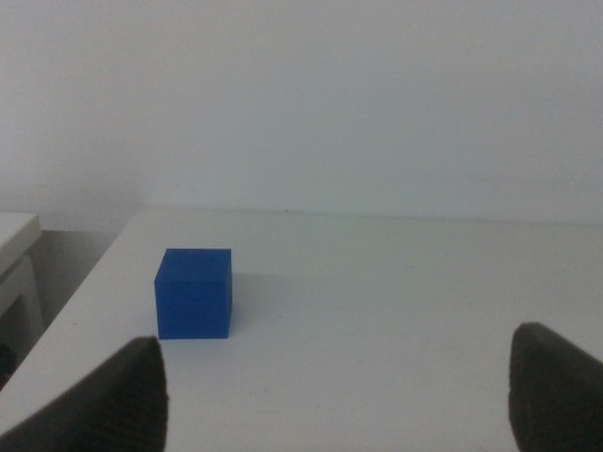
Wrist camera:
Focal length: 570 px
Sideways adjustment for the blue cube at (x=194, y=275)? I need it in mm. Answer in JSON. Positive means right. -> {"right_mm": -100}
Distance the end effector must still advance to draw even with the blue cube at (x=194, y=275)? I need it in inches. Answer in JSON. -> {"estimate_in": 11.0}
